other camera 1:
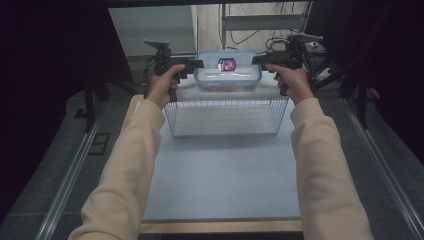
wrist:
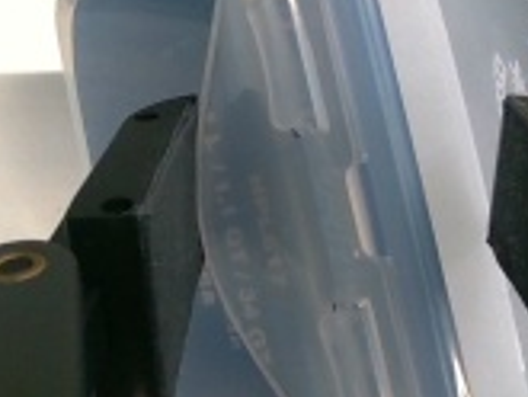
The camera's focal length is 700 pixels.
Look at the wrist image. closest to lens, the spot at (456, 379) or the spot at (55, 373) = the spot at (55, 373)
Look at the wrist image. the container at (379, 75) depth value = 9.8cm
